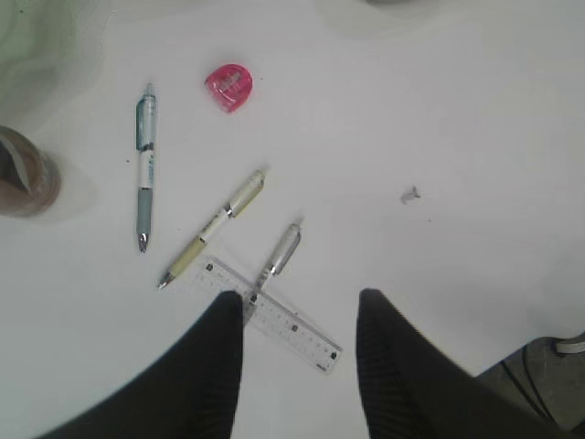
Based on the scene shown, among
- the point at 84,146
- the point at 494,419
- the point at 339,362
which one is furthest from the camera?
the point at 339,362

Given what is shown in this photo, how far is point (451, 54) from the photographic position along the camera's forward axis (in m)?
0.505

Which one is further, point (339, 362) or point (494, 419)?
point (339, 362)

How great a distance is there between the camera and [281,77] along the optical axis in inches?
17.57

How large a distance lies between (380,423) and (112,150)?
359mm

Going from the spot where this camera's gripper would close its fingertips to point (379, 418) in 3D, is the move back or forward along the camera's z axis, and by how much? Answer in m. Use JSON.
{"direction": "back", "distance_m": 0.024}

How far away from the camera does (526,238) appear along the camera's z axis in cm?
50.9

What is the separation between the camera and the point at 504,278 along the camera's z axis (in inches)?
19.52

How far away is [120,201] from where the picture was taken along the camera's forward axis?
1.286 feet

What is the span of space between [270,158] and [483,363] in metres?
0.312

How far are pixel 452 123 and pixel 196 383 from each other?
18.74 inches

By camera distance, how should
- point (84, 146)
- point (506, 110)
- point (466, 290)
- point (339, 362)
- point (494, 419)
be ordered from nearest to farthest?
point (494, 419)
point (84, 146)
point (339, 362)
point (466, 290)
point (506, 110)

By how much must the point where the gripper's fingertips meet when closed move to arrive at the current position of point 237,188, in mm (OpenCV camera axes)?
(-55, -47, 301)

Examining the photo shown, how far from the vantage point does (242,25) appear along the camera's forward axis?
1.445 ft

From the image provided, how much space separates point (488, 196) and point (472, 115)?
0.091m

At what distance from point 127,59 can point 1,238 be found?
184mm

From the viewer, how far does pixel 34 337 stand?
363 millimetres

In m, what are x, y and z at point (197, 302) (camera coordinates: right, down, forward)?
(-0.085, 0.087, 0.401)

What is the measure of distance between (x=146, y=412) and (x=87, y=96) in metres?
0.383

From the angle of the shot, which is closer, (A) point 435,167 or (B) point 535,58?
(A) point 435,167

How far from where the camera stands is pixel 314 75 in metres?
0.456

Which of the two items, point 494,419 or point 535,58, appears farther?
point 535,58

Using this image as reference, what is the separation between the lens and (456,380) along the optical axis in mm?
77

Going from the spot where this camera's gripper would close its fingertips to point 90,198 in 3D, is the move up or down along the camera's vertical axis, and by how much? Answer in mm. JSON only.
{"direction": "up", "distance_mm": 37}

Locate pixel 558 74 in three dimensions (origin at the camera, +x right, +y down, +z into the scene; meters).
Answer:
(0.319, -0.156, 0.544)

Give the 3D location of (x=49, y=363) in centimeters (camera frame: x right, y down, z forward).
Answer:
(-19.5, 12.7, 36.4)

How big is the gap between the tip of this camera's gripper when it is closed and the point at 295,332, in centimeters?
31.4
